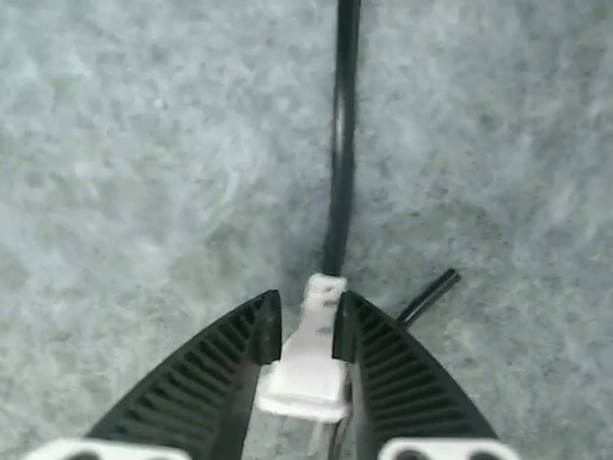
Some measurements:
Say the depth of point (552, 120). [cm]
13
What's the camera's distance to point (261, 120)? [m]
0.12
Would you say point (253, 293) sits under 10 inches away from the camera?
yes
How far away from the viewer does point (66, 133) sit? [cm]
12
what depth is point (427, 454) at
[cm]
7
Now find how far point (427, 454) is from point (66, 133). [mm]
115
